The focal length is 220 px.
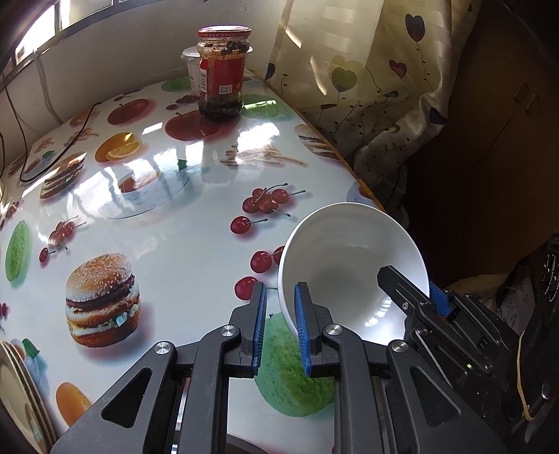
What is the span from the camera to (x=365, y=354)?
62 millimetres

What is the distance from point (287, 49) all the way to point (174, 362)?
48.2 centimetres

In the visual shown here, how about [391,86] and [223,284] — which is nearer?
[223,284]

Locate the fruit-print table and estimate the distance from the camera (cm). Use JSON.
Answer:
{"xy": [157, 251], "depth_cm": 16.5}

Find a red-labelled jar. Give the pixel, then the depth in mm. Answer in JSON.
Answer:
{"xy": [221, 70], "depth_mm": 195}

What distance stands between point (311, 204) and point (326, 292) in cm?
9.5

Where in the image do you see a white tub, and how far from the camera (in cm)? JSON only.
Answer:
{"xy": [190, 65], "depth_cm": 23.3}

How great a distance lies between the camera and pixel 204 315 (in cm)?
14.9

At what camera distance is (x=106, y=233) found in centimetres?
16.1

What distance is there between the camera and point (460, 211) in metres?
0.569

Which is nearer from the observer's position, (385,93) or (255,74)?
(385,93)

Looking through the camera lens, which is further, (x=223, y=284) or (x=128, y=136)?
(x=128, y=136)

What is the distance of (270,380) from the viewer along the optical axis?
13.4 cm

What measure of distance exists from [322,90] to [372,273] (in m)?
0.357

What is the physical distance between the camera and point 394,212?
2.204ft

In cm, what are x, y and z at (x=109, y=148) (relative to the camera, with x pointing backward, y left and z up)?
(-21.3, 23.4, 11.9)

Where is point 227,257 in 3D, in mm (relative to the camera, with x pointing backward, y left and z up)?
(-175, 42, -20)

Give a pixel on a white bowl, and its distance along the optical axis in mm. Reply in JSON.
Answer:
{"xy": [349, 265], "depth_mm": 158}

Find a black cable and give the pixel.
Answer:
(59, 156)

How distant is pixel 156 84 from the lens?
1.026 feet

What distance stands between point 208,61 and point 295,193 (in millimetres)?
195

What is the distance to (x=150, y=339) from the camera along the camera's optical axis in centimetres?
13.1
